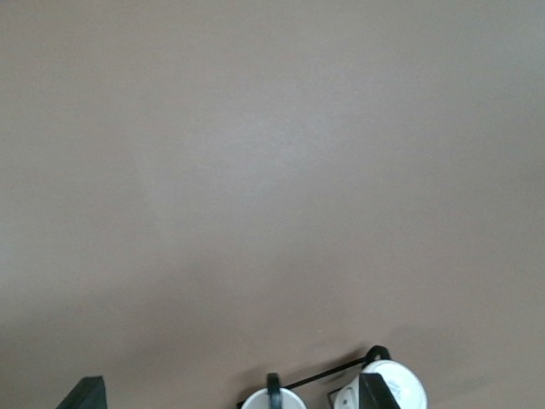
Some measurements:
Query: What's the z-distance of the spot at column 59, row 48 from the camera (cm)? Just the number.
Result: 59.2
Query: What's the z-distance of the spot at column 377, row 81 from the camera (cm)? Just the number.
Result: 64.6
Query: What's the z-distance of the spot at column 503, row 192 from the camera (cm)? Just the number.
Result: 67.7
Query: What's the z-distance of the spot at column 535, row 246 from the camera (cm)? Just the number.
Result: 68.7
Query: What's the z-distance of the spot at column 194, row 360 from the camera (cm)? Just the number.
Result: 63.0
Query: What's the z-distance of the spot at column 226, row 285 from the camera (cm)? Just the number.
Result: 63.2
